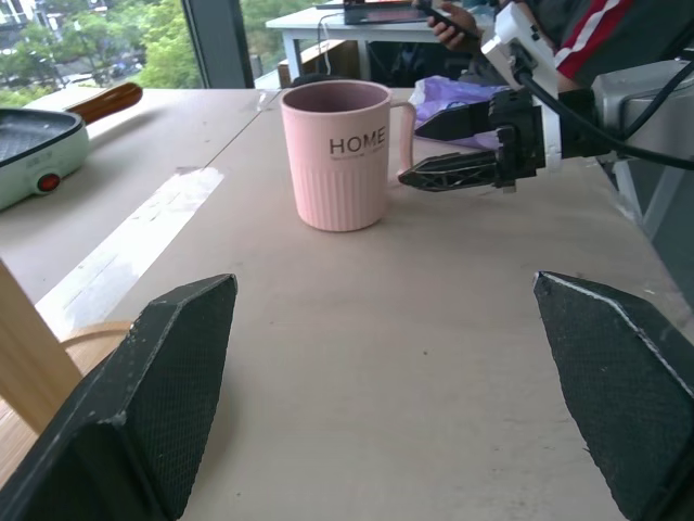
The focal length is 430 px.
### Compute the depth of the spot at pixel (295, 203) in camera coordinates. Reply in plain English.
Around 38.4 centimeters.

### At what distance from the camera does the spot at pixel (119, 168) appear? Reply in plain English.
Depth: 46.8 centimeters.

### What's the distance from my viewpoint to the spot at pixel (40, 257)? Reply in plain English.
The spot at pixel (40, 257) sits about 34.3 centimeters away.

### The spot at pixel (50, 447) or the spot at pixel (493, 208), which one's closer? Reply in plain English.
The spot at pixel (50, 447) is nearer the lens.

